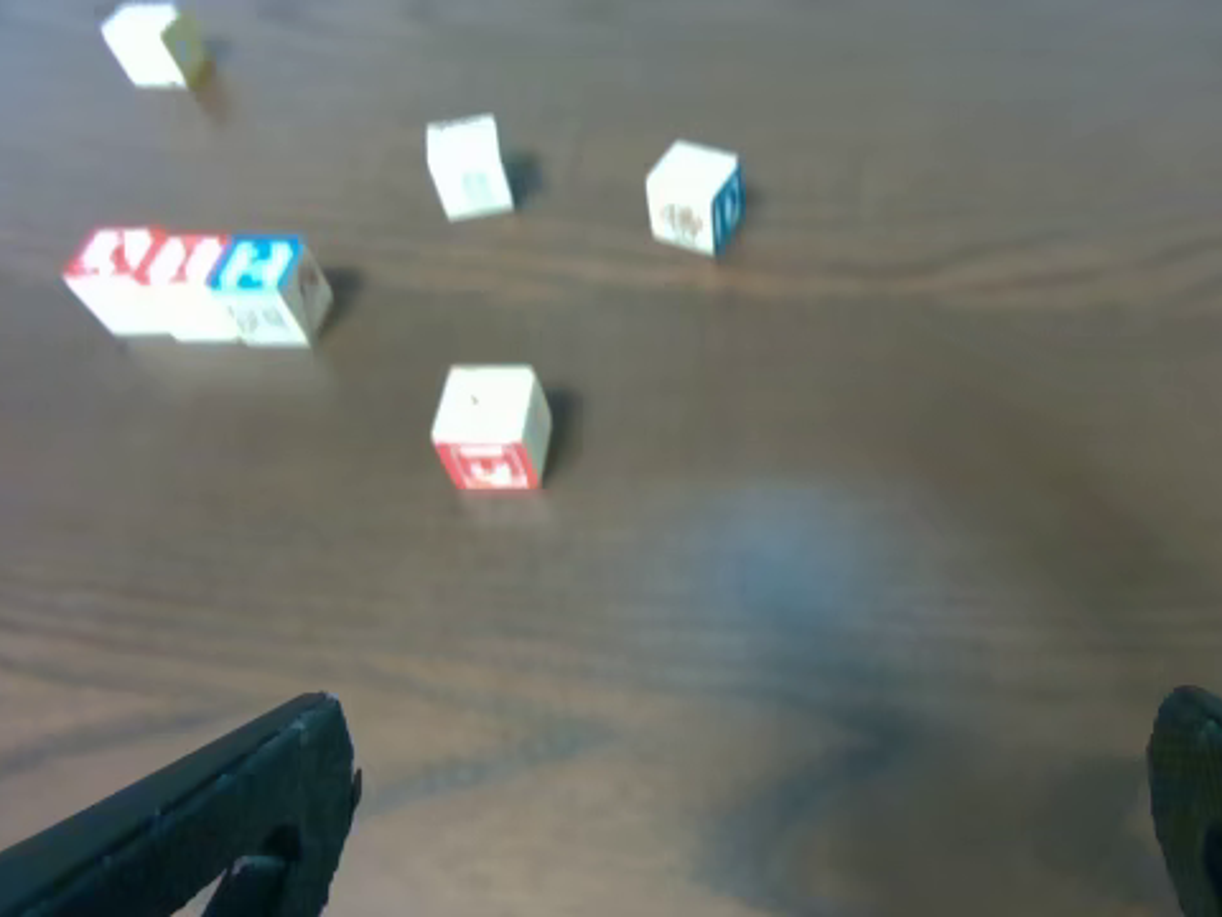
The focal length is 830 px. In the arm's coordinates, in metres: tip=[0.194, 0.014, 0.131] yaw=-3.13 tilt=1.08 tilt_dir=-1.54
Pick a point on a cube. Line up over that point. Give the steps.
Cube: pixel (467, 154)
Going straight down, the gripper lands: below the image
Gap right in the image ≈ -0.124 m
Gap up in the image ≈ 0.291 m
Image right, in the arm's axes = (cos(yaw), sin(yaw)) = (cos(-3.13), sin(-3.13)) = (-1.000, -0.012)
Image up, in the arm's axes = (-sin(yaw), cos(yaw)) = (0.012, -1.000)
Move = gap right * image right + gap up * image up = -0.124 * (-1.000, -0.012) + 0.291 * (0.012, -1.000) = (0.127, -0.290) m
Target = tip + move = (0.194, 0.014) + (0.127, -0.290) = (0.321, -0.276) m
Distance to move = sqrt(0.127^2 + (-0.290)^2) = 0.317 m
Lined up to begin with (within 0.02 m)? 0.317 >= 0.02, so no
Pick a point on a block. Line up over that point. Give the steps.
Block: pixel (495, 421)
Going straight down, the gripper lands: below the image
Gap right in the image ≈ -0.084 m
Gap up in the image ≈ 0.142 m
Image right, in the arm's axes = (cos(yaw), sin(yaw)) = (cos(-3.13), sin(-3.13)) = (-1.000, -0.012)
Image up, in the arm's axes = (-sin(yaw), cos(yaw)) = (0.012, -1.000)
Move = gap right * image right + gap up * image up = -0.084 * (-1.000, -0.012) + 0.142 * (0.012, -1.000) = (0.086, -0.141) m
Target = tip + move = (0.194, 0.014) + (0.086, -0.141) = (0.280, -0.127) m
Distance to move = sqrt(0.086^2 + (-0.141)^2) = 0.165 m
Lined up to begin with (within 0.02 m)? 0.165 >= 0.02, so no
